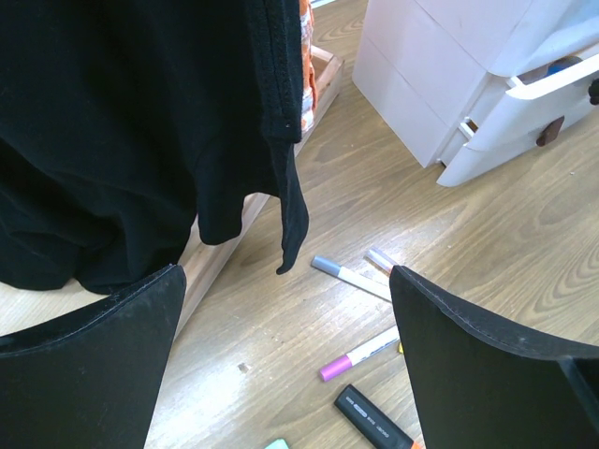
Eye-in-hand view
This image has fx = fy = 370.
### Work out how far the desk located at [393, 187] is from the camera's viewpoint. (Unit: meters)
It's 0.438 meters away.

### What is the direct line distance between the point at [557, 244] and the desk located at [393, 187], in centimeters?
Roughly 19.9 centimeters in a straight line.

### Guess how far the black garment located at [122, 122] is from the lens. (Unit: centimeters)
It's 19.6 centimeters away.

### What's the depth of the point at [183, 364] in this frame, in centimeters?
About 34.7 centimeters from the camera.

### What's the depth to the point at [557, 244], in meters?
The camera is 0.419 meters from the point at [557, 244].

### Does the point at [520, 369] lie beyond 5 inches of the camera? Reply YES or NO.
NO

